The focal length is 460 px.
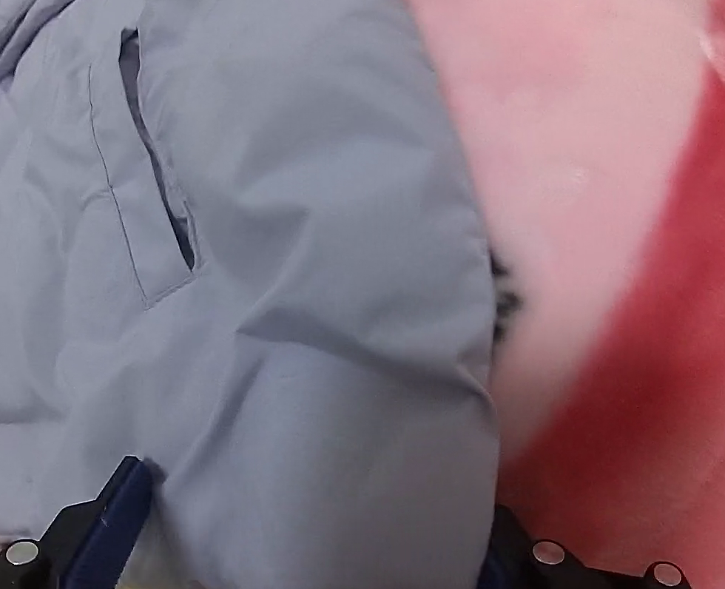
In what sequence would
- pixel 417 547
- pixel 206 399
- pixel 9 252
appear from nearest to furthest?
pixel 417 547
pixel 206 399
pixel 9 252

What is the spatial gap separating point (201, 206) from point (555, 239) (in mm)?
88

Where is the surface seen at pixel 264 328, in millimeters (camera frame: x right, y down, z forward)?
(-22, 8, 101)

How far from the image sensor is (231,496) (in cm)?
9.4

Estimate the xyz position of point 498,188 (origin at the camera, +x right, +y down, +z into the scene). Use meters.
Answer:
(0.034, -0.027, 0.108)

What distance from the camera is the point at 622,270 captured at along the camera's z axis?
95 mm

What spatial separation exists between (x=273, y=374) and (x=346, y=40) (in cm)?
8.5

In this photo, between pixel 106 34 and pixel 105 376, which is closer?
pixel 105 376

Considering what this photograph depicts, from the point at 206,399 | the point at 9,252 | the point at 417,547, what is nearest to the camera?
the point at 417,547

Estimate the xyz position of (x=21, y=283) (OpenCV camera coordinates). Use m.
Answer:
(-0.137, -0.009, 0.148)

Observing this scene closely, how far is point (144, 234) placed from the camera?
128 millimetres

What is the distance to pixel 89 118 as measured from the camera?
14.9 centimetres

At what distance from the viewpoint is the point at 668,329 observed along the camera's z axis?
90 mm

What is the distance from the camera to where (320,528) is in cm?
8.4

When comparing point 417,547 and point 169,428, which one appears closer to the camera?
point 417,547

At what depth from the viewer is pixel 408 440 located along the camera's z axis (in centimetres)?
8.8

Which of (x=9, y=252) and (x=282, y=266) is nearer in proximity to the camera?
(x=282, y=266)

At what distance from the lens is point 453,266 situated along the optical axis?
9.2 cm

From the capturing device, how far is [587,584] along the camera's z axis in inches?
2.47

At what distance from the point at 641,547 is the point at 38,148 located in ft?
0.859

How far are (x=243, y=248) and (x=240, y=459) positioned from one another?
0.163 ft

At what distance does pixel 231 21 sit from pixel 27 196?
0.401 feet

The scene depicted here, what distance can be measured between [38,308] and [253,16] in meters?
0.129
